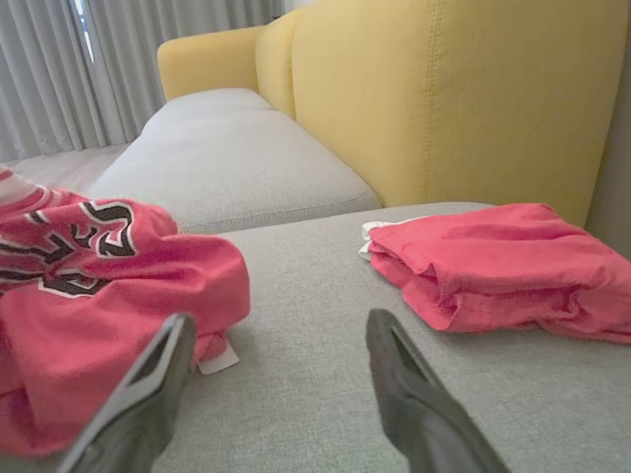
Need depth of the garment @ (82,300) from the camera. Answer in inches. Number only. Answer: 8.2
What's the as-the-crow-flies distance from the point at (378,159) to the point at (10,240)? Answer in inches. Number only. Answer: 24.6
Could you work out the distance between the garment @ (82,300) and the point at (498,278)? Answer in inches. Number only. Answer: 9.1
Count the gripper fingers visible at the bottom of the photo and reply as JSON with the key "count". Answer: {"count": 2}
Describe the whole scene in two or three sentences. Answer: A gripper reaches over the grey seat of a sofa with yellow back cushions. A crumpled red garment with black and white lettering lies on the left, and a folded red cloth lies on the right. Grey curtains hang in the background.
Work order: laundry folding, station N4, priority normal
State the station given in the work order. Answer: Station N4
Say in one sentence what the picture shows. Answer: Pieces of red fabric lie on a grey sofa seat with a yellow backrest, seen from behind a gripper.
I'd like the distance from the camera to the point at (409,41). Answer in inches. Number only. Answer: 24.8
